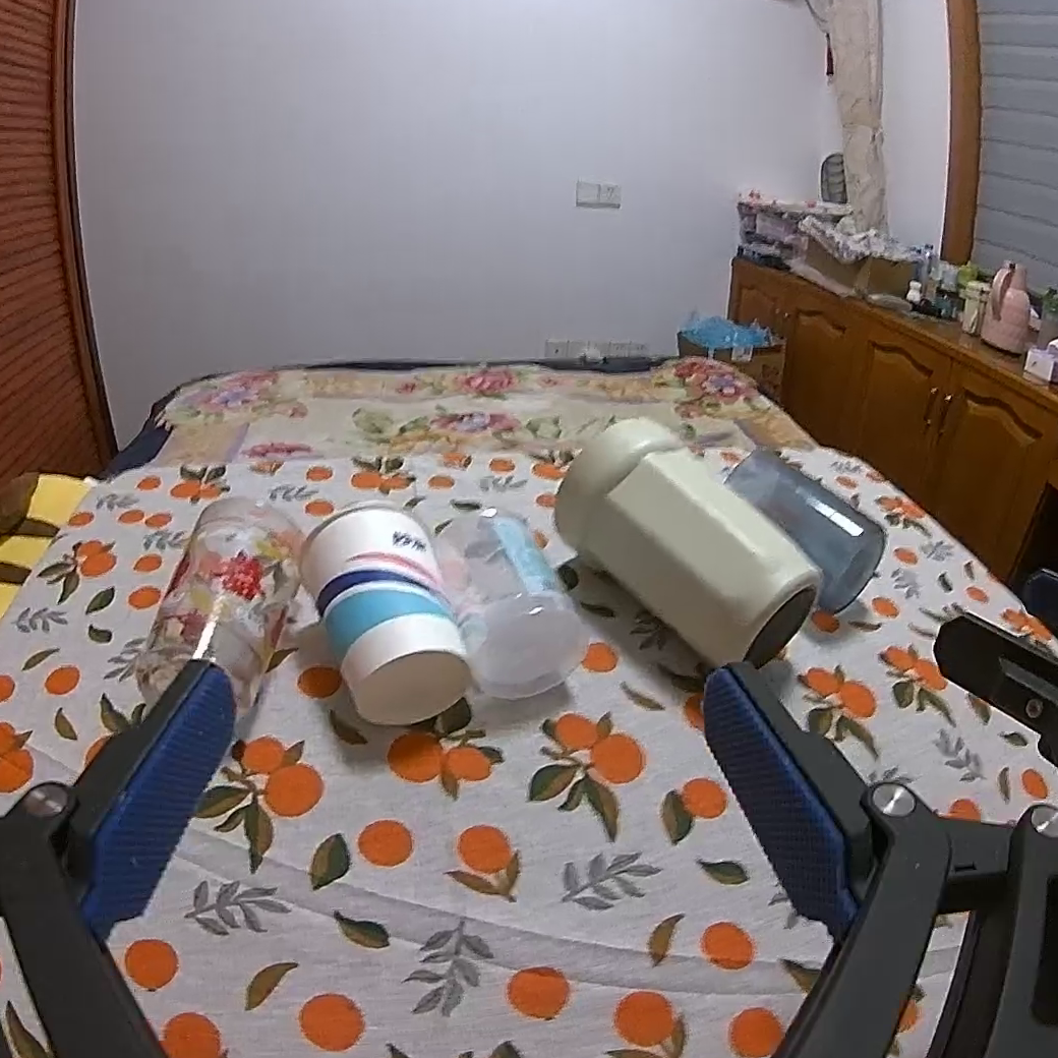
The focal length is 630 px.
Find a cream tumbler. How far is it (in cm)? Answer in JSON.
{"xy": [686, 548], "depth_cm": 27.9}
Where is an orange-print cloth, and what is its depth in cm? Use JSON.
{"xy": [477, 899], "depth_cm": 18.8}
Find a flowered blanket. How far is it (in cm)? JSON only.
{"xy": [457, 411], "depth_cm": 127.8}
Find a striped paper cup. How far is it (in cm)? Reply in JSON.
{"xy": [386, 614], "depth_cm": 24.6}
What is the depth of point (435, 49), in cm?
168.2
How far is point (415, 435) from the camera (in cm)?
116.1
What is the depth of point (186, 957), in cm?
15.4
